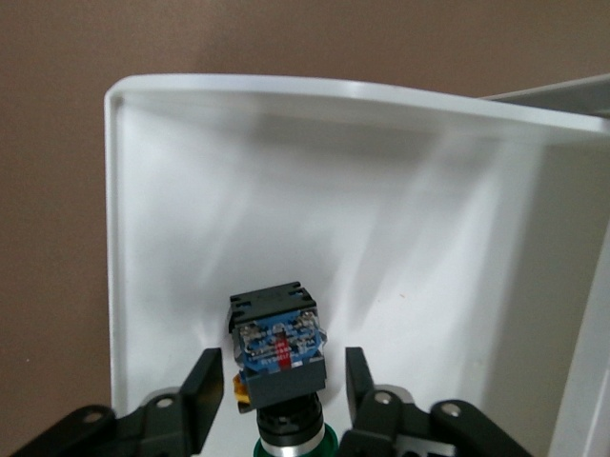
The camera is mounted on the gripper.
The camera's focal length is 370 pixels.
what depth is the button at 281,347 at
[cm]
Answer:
about 14.4 cm
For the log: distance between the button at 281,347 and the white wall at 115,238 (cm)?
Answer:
about 7.5 cm
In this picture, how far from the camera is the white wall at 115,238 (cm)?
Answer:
about 13.7 cm
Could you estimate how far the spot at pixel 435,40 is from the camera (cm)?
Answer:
about 24.4 cm
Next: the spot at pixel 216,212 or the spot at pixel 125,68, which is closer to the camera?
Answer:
the spot at pixel 216,212
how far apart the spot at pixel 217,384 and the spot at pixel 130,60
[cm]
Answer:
about 17.4 cm
